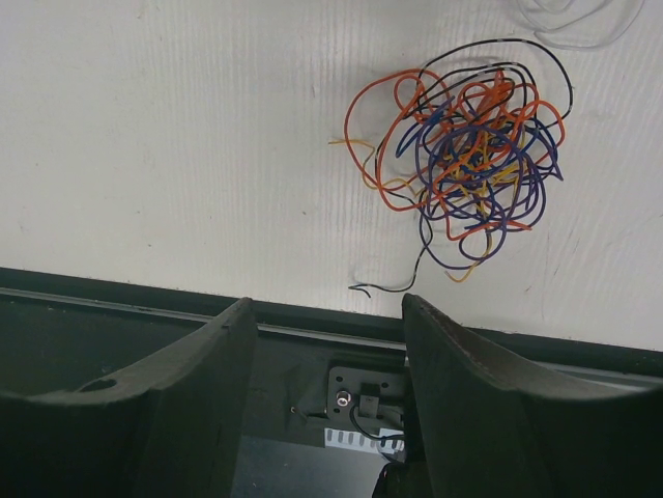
Give me the range from the camera to the point at <117, 65>. In millimeters, please. Roughly is fine.

About 267 millimetres.

How far off is the point at <436, 115> from whoever took this picture? In millimeters, please. Roughly is fine.

About 235 millimetres.

What's the range from the camera to the point at <445, 459>? In millimeters, please. Roughly is fine.

About 96 millimetres.

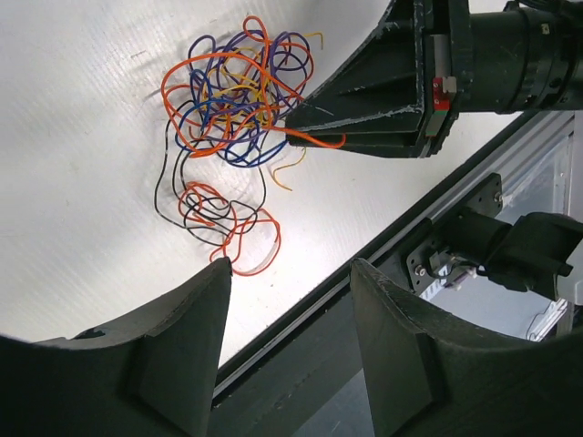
Give me the range from the camera to the point at <455, 54>. In millimeters, please. Roughly is fine.

About 184 millimetres.

How far off is the point at <474, 46> from whoever took this picture? In millimeters, please. Roughly is fine.

About 193 millimetres.

What's the range from the camera to the point at <32, 52>? In millimeters, please. Roughly is fine.

About 202 millimetres.

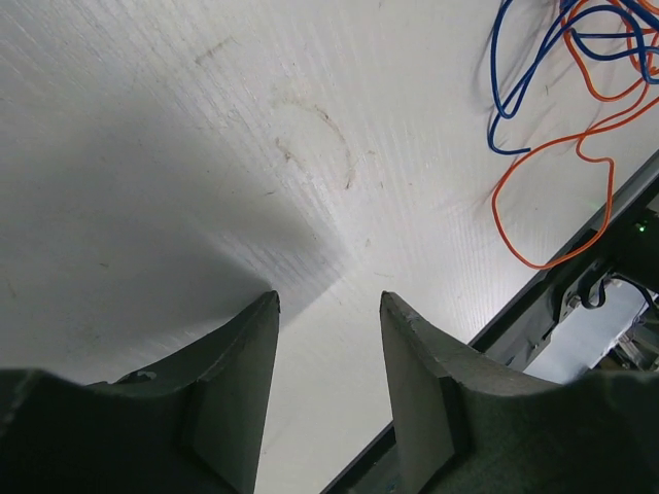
Give me the range from the camera to the point at <432, 25>. In millimeters, please. Roughly is fine.

About 129 millimetres.

How far off is the point at <613, 346> from whoever took this picture? In millimeters, please. Roughly is fine.

About 808 millimetres.

What's the range from the camera to the point at <630, 172>? In millimeters, please. Roughly is fine.

About 327 millimetres.

